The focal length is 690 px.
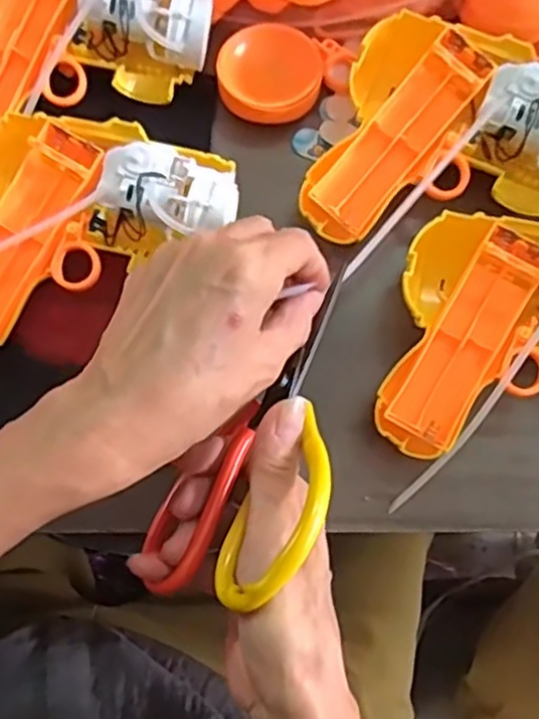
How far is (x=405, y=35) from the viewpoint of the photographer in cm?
37.8

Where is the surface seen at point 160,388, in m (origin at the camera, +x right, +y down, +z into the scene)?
(-0.042, 0.011, 0.262)

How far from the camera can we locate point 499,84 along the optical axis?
0.37 meters

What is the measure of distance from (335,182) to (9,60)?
7.25 inches

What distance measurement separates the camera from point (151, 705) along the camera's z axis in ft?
1.10

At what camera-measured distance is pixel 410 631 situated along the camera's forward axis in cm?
50.5

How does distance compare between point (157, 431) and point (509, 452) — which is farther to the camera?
point (509, 452)

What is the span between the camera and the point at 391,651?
47.6 cm

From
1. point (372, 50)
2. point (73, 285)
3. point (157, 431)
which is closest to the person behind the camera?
point (157, 431)

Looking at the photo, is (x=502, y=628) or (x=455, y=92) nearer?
(x=455, y=92)

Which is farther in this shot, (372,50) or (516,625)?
(516,625)

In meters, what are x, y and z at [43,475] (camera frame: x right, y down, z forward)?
(-0.083, 0.043, 0.250)

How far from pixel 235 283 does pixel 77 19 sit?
0.635 feet

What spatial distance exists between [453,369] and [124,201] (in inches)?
7.15

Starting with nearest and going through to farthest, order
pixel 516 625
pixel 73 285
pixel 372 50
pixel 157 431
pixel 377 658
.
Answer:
pixel 157 431 < pixel 73 285 < pixel 372 50 < pixel 377 658 < pixel 516 625

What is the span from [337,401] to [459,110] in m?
0.16

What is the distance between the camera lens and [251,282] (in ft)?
0.90

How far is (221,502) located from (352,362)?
11.2cm

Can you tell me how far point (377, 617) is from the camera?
1.557 ft

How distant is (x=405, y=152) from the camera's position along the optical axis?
0.37 meters

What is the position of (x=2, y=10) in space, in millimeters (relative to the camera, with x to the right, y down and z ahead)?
(-139, -181, 371)

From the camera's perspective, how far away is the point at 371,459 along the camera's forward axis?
0.35m

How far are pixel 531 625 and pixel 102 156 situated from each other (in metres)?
0.46
